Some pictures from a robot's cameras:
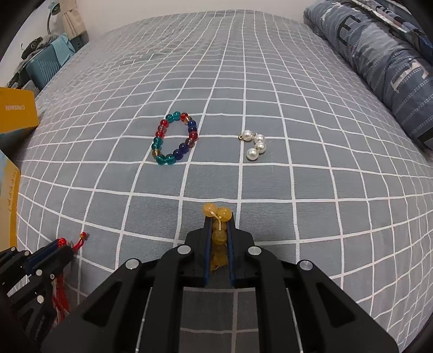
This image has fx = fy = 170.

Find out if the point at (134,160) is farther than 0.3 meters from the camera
No.
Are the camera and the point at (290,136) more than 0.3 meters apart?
No.
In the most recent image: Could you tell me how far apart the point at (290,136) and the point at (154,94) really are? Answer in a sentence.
The point at (290,136) and the point at (154,94) sit about 0.214 meters from each other.
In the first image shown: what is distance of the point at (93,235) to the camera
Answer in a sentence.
The distance between the lens and the point at (93,235) is 0.116 meters.
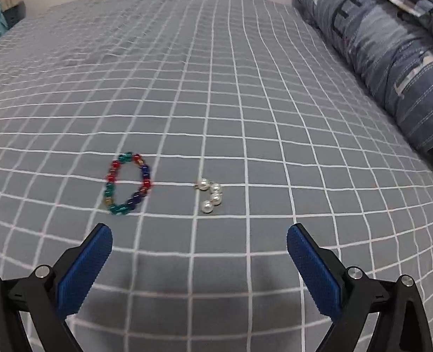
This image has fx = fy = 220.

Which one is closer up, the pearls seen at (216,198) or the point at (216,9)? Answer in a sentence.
Out of the pearls seen at (216,198) and the point at (216,9), closest to the camera is the pearls seen at (216,198).
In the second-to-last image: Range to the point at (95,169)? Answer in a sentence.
The point at (95,169) has a depth from the camera of 0.154 meters.
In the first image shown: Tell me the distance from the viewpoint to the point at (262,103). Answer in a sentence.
The estimated depth of the point at (262,103) from the camera is 0.211 meters.
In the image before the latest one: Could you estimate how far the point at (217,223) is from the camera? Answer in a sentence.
The point at (217,223) has a depth from the camera of 0.102 meters.
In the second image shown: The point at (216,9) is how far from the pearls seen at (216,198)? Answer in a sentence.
The direct distance between the pearls seen at (216,198) and the point at (216,9) works out to 0.727 meters.
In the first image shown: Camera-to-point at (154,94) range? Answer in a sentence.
The z-distance from the camera to the point at (154,94) is 0.230 meters.
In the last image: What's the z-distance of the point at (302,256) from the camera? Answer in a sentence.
The photo places the point at (302,256) at a depth of 0.097 meters.
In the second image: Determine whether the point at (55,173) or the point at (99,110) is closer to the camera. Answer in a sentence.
Measured from the camera, the closer of the point at (55,173) and the point at (99,110) is the point at (55,173).
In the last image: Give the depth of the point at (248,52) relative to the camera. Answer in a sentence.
The camera sees the point at (248,52) at a depth of 0.462 meters.
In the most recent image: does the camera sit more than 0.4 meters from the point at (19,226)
No.
